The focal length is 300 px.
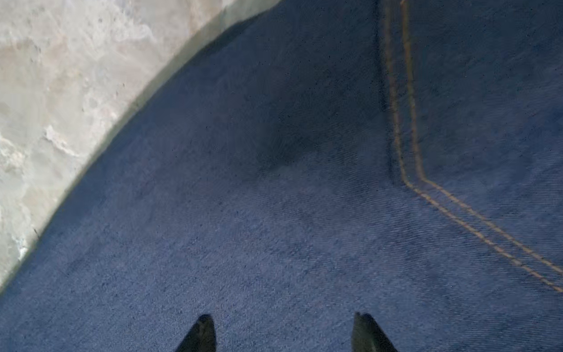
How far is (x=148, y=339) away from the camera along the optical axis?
0.19 metres

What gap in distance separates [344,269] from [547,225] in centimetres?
8.4

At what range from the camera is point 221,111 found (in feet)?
0.47

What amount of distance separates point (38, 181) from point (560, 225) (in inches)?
10.34

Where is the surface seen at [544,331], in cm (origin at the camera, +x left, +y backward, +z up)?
(-11.3, -13.6, -6.2)

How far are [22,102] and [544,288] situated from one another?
0.27m

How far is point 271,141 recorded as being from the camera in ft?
0.47

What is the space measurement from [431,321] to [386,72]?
0.358 ft

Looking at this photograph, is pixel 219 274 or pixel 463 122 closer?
pixel 463 122

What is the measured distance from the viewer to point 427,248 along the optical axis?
5.48 inches

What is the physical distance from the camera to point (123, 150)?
0.16 m

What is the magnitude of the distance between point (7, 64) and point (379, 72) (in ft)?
0.65

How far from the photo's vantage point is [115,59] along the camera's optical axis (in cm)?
15.3

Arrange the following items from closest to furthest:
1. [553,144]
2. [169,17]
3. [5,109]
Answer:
1. [553,144]
2. [169,17]
3. [5,109]

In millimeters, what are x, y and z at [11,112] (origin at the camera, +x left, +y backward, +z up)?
(156, -169, 34)

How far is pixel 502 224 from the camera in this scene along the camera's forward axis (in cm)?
12.9

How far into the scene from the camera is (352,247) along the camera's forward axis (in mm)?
149

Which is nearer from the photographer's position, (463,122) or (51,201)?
(463,122)

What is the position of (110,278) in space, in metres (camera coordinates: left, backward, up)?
(0.102, -0.181, -0.056)

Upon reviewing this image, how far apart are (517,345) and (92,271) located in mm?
222

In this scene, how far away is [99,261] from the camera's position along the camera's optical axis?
17.9cm

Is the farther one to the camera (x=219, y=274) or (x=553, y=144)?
(x=219, y=274)

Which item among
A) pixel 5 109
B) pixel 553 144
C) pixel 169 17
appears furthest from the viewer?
pixel 5 109
